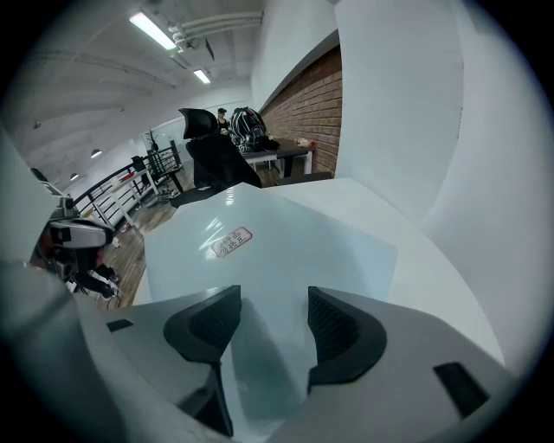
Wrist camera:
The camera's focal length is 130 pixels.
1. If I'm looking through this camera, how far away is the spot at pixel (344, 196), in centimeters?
33.4 centimeters
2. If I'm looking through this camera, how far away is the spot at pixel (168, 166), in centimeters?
341.1 centimeters
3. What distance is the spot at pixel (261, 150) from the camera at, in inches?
40.0 inches
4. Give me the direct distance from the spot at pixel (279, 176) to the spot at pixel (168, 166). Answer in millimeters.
3866 millimeters
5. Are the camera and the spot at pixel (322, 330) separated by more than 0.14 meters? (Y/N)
N
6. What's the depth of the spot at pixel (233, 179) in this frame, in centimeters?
73.5 centimeters
